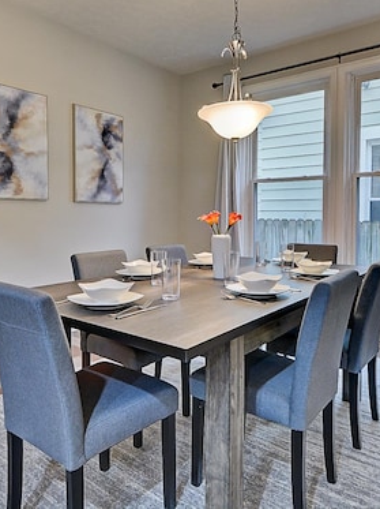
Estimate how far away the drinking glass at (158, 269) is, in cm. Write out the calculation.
Opposite edges: (158, 248), (159, 285)
Physical span ≈ 17.2 cm
Span in the image = √((159 - 158)² + (285 - 248)²) = 37 px
Focal length ≈ 410 px
Distance from the camera = focal length · physical span / span in the image = 410 · 17.2 / 37 = 190.6 cm
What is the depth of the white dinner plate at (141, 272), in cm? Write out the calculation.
Opposite edges: (117, 272), (161, 271)
Physical span ≈ 22.8 cm
Span in the image = √((161 - 117)² + (272 - 271)²) = 44 px
Distance from the camera = focal length · physical span / span in the image = 410 · 22.8 / 44 = 212.5 cm
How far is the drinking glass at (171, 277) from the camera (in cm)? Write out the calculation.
Opposite edges: (171, 257), (170, 301)
Physical span ≈ 17.3 cm
Span in the image = √((171 - 170)² + (301 - 257)²) = 44 px
Distance from the camera = focal length · physical span / span in the image = 410 · 17.3 / 44 = 161.2 cm
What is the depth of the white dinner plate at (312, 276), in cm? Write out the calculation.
Opposite edges: (292, 272), (339, 271)
Physical span ≈ 25.6 cm
Span in the image = √((339 - 292)² + (272 - 271)²) = 47 px
Distance from the camera = focal length · physical span / span in the image = 410 · 25.6 / 47 = 223.3 cm
